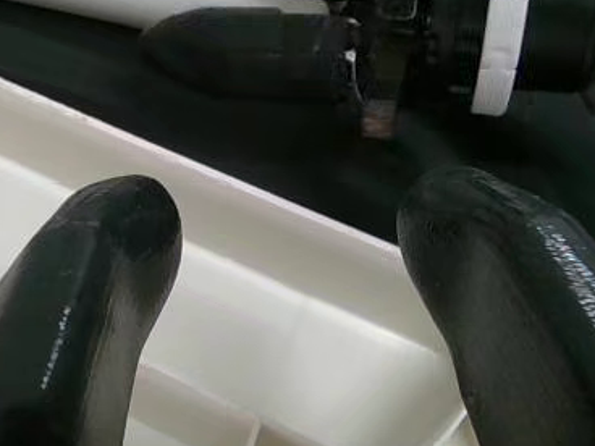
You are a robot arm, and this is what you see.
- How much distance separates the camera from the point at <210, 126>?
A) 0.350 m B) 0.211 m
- B
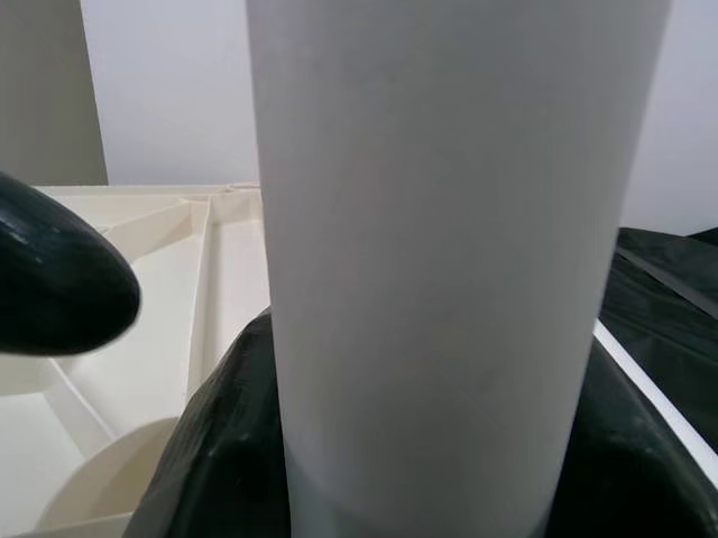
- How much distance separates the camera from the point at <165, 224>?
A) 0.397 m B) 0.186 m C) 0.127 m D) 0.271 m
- A
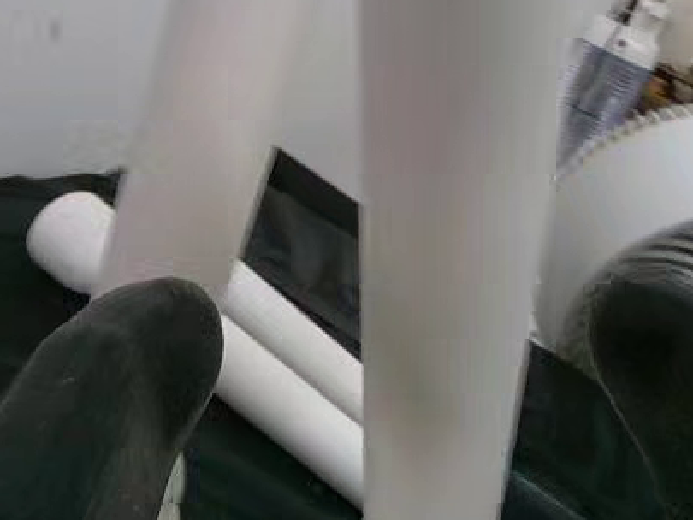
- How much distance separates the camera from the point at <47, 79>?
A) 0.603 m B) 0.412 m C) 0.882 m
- B
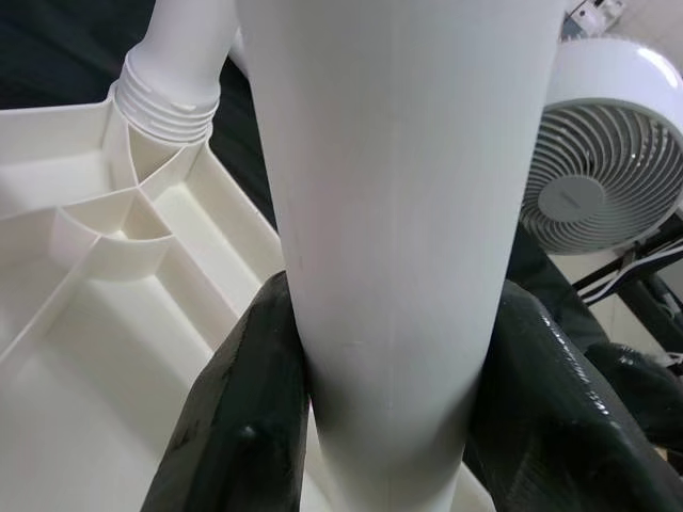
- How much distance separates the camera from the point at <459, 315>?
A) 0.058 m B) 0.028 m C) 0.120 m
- A
